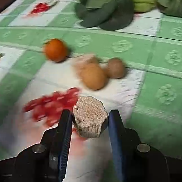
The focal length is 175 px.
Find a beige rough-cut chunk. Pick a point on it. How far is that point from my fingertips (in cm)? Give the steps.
Where the fingertips would meet: at (88, 119), depth ~ 12.9 cm
Beige rough-cut chunk: at (88, 120), depth ~ 11.3 cm
Forward = object depth - fingertip depth = 11.3 - 12.9 = -1.6 cm
Right of the fingertips ~ 0.0 cm
Down from the fingertips ~ -0.4 cm
Straight-line distance = sqrt(forward**2 + right**2 + down**2) = sqrt((-1.6)**2 + 0.0**2 + (-0.4)**2) = 1.6 cm
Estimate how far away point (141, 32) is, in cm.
23.2
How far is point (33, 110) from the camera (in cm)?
19.3
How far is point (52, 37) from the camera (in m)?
0.284
